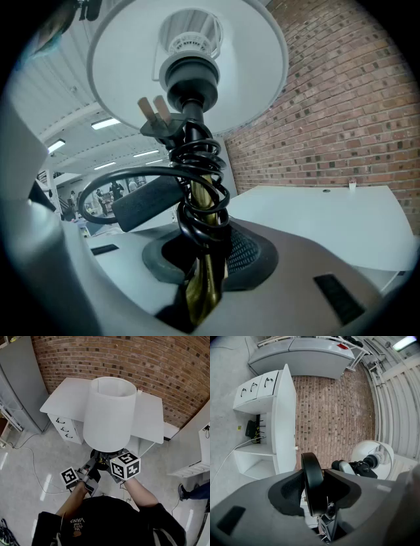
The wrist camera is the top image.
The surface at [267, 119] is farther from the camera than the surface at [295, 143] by 16.9 cm.
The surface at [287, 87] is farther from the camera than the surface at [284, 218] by 10.1 cm.
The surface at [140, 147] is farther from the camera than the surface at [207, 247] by 382.6 cm.
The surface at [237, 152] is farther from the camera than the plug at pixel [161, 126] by 127.6 cm.
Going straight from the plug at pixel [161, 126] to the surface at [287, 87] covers 102.6 cm.
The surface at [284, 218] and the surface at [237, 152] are 102.7 cm apart.
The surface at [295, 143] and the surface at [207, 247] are 95.1 cm apart.
